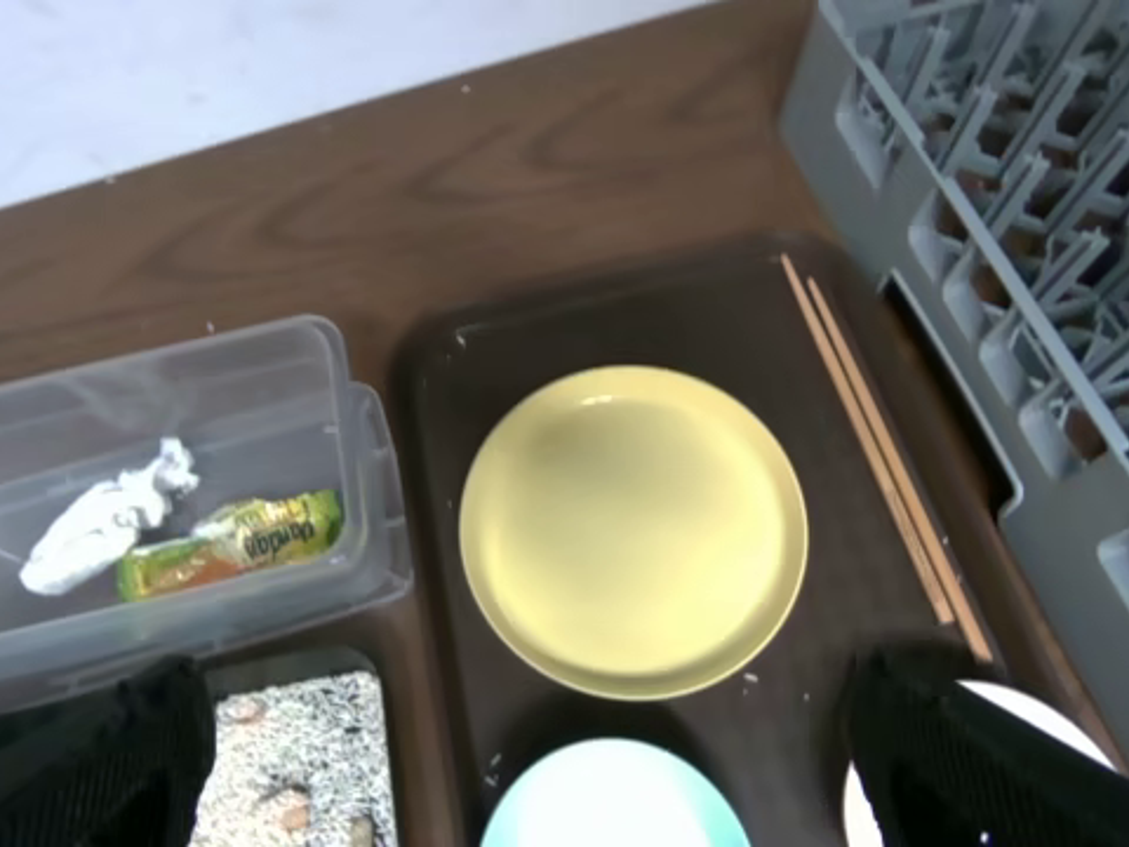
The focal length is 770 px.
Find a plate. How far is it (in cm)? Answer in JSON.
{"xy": [636, 537], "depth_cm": 41.9}
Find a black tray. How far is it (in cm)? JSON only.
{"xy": [697, 314], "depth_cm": 47.8}
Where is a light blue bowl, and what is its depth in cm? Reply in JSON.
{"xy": [608, 791], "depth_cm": 35.5}
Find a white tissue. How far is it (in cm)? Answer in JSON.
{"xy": [123, 507], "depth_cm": 42.3}
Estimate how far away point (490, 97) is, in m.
0.575
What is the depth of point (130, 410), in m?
0.428
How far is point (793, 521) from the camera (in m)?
0.403
